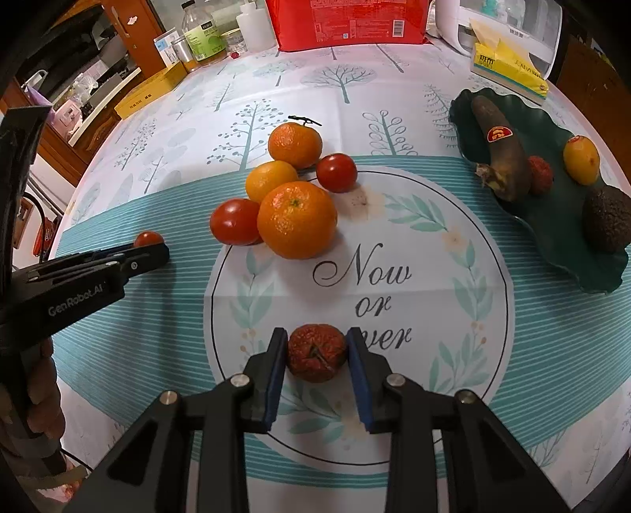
[request] Checking: how far is the wrinkled dark-red fruit at (317, 351) from my camera right now? Reply in plain English.
[reply] 4.0 inches or so.
[request] Between the dark banana at (502, 152) and the small tomato at (335, 171), what's the distance? Reply in plain English.
[reply] I get 4.7 inches.
[request] distance camera the dark banana at (502, 152)
Reply in plain English.
[reply] Its depth is about 4.5 inches.
[request] Which object lies further away from the lens, the small tomato at (335, 171) or the point at (256, 369)? Reply in plain English.
[reply] That would be the small tomato at (335, 171).
[request] Give the depth of the point at (143, 375) relative to the camera. Reply in plain English.
[reply] Maybe 5.3 inches.
[request] How far off is the point at (484, 295) from whoever took this picture? Reply in plain English.
[reply] It's roughly 4.8 inches from the lens.
